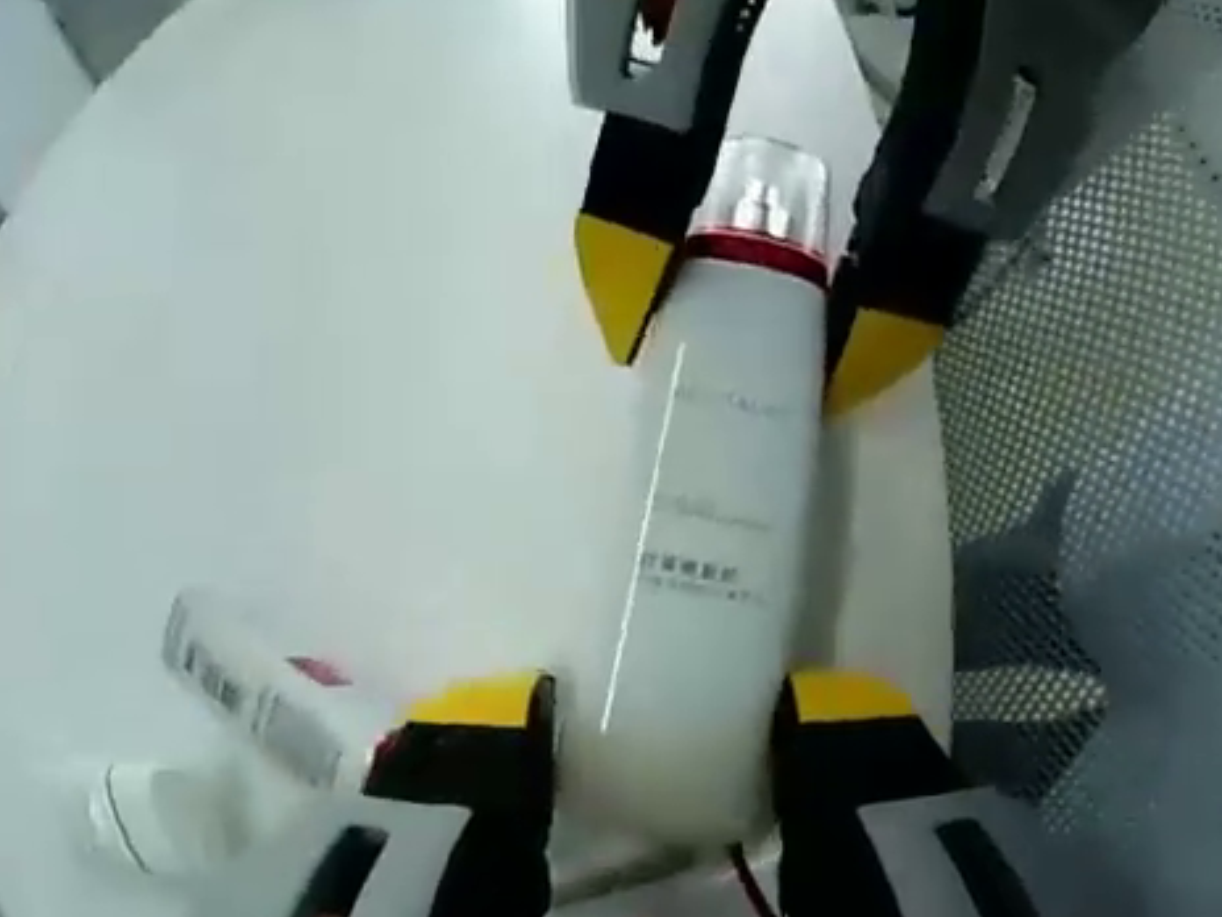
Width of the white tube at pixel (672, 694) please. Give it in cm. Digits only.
3.3

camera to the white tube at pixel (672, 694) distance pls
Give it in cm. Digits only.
8.7

